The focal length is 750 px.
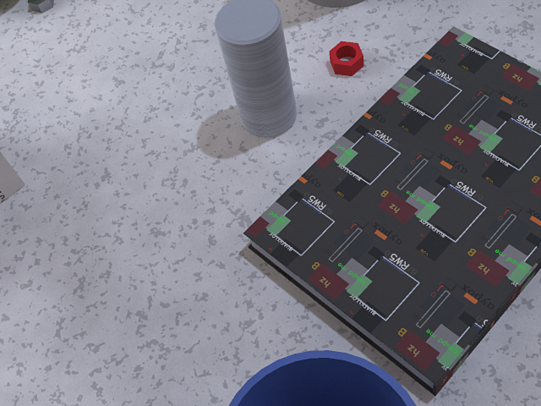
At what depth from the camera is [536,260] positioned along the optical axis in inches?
14.77

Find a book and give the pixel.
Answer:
(422, 210)

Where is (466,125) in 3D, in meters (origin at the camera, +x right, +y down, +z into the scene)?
(0.110, -0.044, 0.423)

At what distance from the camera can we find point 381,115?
0.435m

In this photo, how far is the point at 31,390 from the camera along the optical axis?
0.394m

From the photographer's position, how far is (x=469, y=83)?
0.438 metres

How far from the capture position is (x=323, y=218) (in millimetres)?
404

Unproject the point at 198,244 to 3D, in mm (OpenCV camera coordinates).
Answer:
(-41, 23, 427)

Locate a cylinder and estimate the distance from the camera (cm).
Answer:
(257,65), 40.3 cm

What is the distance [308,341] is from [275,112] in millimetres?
136

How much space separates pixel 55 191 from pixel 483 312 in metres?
0.261

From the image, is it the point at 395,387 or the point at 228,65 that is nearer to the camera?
the point at 395,387

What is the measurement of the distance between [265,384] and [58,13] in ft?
1.185

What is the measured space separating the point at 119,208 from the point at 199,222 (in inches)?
2.02

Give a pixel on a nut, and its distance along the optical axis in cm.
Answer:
(347, 52), 48.1 cm

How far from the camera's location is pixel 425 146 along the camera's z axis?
0.419m

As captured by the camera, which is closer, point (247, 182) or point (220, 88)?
point (247, 182)

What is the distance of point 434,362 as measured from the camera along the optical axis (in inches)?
13.99

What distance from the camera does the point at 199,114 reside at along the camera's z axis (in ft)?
1.562

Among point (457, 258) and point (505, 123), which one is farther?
point (505, 123)
